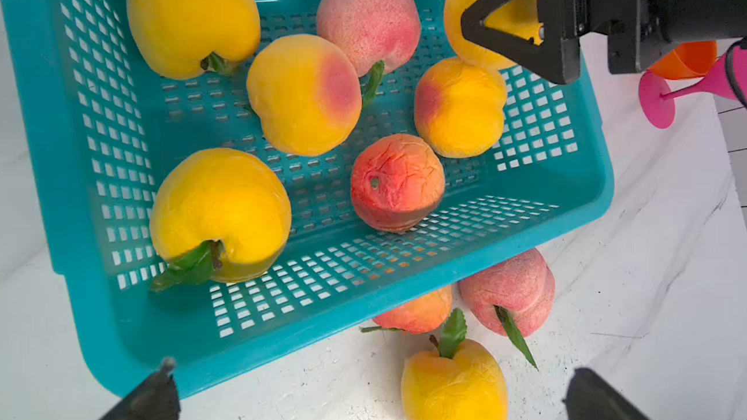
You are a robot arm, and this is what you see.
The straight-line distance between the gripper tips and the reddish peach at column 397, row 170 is 7.0 in.
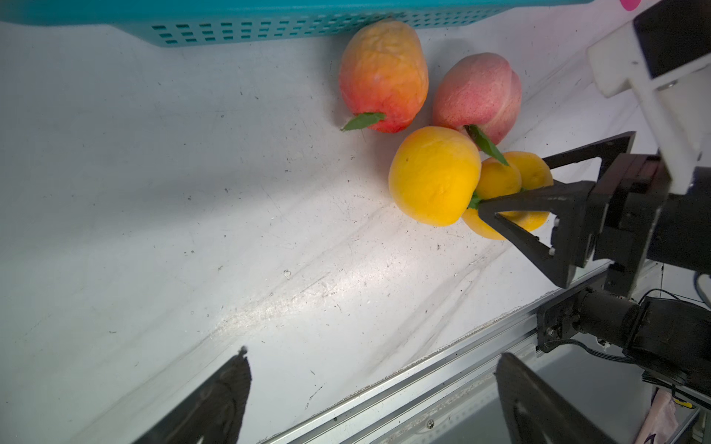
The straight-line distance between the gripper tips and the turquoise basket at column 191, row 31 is 7.4 in.
